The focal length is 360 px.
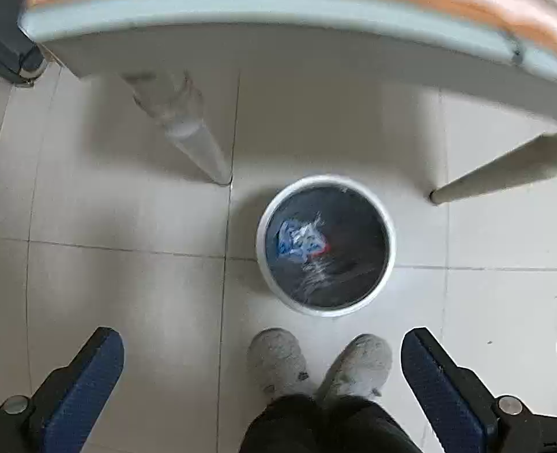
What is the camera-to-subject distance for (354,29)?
0.577ft

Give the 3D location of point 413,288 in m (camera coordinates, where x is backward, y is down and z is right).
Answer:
(-0.859, 0.159, 0.348)

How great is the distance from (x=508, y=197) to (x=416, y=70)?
2.996 ft

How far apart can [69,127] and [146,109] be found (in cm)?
69.0

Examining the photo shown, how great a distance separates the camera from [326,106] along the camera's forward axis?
893 mm

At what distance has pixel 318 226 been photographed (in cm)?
78.2

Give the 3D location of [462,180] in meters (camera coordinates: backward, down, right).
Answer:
(-0.716, -0.103, 0.413)

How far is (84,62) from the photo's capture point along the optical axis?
0.208 m

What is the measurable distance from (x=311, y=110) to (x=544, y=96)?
2.365 ft

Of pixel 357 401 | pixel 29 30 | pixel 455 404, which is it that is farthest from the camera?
pixel 357 401

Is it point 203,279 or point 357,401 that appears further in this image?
point 203,279

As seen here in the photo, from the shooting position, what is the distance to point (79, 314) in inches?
31.67

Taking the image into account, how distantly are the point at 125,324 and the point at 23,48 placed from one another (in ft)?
2.844

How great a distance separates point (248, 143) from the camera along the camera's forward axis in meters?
0.872

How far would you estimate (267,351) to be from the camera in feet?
2.550

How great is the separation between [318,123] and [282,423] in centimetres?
70.2

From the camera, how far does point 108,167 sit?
84.6cm

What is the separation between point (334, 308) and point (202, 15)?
1.707 feet

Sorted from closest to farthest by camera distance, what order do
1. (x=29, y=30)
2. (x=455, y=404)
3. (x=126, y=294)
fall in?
1. (x=455, y=404)
2. (x=29, y=30)
3. (x=126, y=294)

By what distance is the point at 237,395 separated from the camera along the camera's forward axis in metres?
0.812

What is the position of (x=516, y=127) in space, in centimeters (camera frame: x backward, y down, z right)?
(-93.1, -32.1, 78.0)

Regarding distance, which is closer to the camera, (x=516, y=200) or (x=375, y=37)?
(x=375, y=37)

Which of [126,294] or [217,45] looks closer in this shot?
[217,45]
